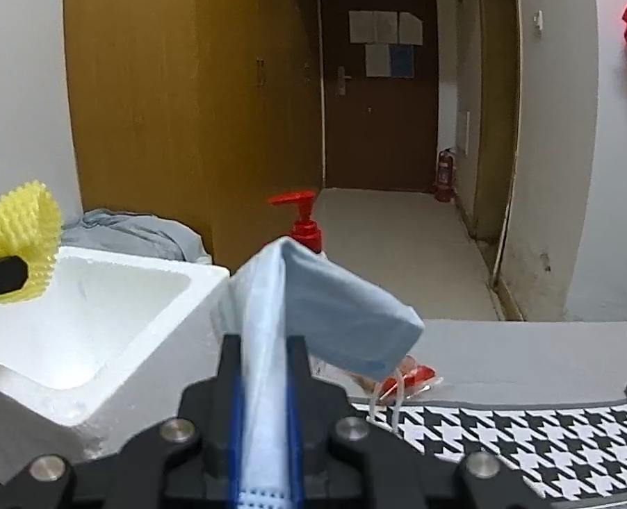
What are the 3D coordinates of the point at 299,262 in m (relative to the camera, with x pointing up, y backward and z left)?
(-0.002, -0.132, 0.004)

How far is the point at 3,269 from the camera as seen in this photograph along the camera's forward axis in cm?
17.1

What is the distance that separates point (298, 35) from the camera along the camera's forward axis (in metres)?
2.653

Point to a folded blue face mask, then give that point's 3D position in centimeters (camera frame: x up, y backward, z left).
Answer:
(331,307), at (-1.8, -14.6, -0.6)

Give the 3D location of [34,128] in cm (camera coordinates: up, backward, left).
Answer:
(45.0, -123.3, 98.5)

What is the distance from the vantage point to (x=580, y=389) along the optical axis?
38.8 cm

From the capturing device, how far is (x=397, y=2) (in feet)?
10.499

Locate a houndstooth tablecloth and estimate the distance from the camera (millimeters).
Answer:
[505, 432], 349 millimeters

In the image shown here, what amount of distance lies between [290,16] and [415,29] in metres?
1.441

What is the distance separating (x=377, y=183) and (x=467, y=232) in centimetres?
119.8

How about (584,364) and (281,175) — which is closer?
(584,364)

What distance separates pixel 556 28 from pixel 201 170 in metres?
1.418

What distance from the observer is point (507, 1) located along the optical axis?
2.091 meters

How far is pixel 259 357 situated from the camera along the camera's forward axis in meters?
0.101

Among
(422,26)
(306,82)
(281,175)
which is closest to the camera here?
(281,175)

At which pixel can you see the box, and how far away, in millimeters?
(137, 262), 317 millimeters

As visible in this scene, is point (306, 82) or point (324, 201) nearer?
point (306, 82)

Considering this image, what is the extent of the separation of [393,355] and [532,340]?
410 mm

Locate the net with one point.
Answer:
(12,223)

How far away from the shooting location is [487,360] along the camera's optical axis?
453 millimetres

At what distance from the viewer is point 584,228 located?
3.775ft
